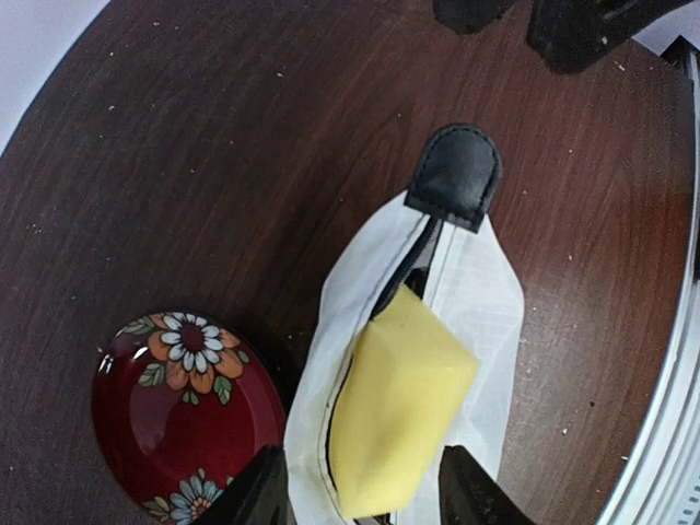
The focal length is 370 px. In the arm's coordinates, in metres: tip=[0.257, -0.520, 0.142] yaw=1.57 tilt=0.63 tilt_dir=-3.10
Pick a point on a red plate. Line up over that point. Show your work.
Red plate: at (188, 405)
Where the gripper would land: (366, 441)
Offset right in the image ≈ -0.122 m
Offset up in the image ≈ -0.011 m, after correcting for the viewing angle (in raw pixels, the point is above the landing spot)
Image right, in the arm's axes = (cos(yaw), sin(yaw)) = (cos(1.57), sin(1.57)) = (0.001, 1.000)
Image up, in the arm's axes = (-sin(yaw), cos(yaw)) = (-1.000, 0.001)
Move = offset right × image right + offset up × image up = -0.122 × (0.001, 1.000) + (-0.011) × (-1.000, 0.001) = (0.011, -0.122) m
New position = tip + move = (0.257, -0.520) + (0.011, -0.122) = (0.268, -0.642) m
Length of the move = √(0.011² + (-0.122)²) = 0.122 m
Lined up already (within 0.02 m)? 0.122 ≥ 0.02, so no
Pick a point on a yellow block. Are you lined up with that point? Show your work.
Yellow block: at (411, 372)
Where the gripper would land: (366, 441)
Offset right in the image ≈ 0.015 m
Offset up in the image ≈ 0.025 m
Image right, in the arm's axes = (cos(yaw), sin(yaw)) = (cos(1.57), sin(1.57)) = (0.001, 1.000)
Image up, in the arm's axes = (-sin(yaw), cos(yaw)) = (-1.000, 0.001)
Move = offset right × image right + offset up × image up = 0.015 × (0.001, 1.000) + 0.025 × (-1.000, 0.001) = (-0.025, 0.015) m
New position = tip + move = (0.257, -0.520) + (-0.025, 0.015) = (0.232, -0.505) m
Length of the move = √((-0.025)² + 0.015²) = 0.029 m
Lined up (within 0.02 m)? 0.029 ≥ 0.02, so no
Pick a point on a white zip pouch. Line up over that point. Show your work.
White zip pouch: at (431, 241)
Where the gripper would land: (366, 441)
Offset right in the image ≈ 0.025 m
Offset up in the image ≈ 0.072 m
Image right, in the arm's axes = (cos(yaw), sin(yaw)) = (cos(1.57), sin(1.57)) = (0.001, 1.000)
Image up, in the arm's axes = (-sin(yaw), cos(yaw)) = (-1.000, 0.001)
Move = offset right × image right + offset up × image up = 0.025 × (0.001, 1.000) + 0.072 × (-1.000, 0.001) = (-0.072, 0.025) m
New position = tip + move = (0.257, -0.520) + (-0.072, 0.025) = (0.185, -0.495) m
Length of the move = √((-0.072)² + 0.025²) = 0.076 m
Lined up already (within 0.02 m)? 0.076 ≥ 0.02, so no
